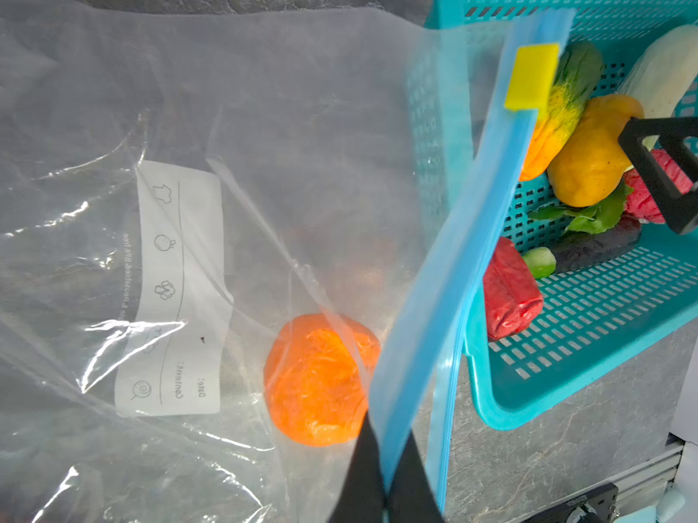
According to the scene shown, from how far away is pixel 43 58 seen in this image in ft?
0.549

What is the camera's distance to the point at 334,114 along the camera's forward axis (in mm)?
211

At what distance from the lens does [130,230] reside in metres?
0.192

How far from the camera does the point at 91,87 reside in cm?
17.4

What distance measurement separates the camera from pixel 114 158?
183 millimetres

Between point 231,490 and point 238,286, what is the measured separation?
0.516 ft

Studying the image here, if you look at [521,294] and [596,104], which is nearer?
[521,294]

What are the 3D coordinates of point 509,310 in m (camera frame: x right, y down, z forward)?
(0.114, 0.032, 0.197)

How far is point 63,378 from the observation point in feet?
0.654

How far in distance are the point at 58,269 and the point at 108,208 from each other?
0.137ft

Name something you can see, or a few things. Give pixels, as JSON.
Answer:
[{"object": "zipper", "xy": [462, 253]}]

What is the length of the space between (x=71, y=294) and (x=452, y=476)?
1.226 ft

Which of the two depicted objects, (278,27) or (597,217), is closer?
(278,27)

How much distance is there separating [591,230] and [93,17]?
15.31 inches

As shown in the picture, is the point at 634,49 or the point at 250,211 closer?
the point at 250,211

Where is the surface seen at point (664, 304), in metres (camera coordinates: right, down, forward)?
(0.271, 0.035, 0.225)

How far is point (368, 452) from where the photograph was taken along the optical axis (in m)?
0.073

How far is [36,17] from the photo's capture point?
0.163 metres
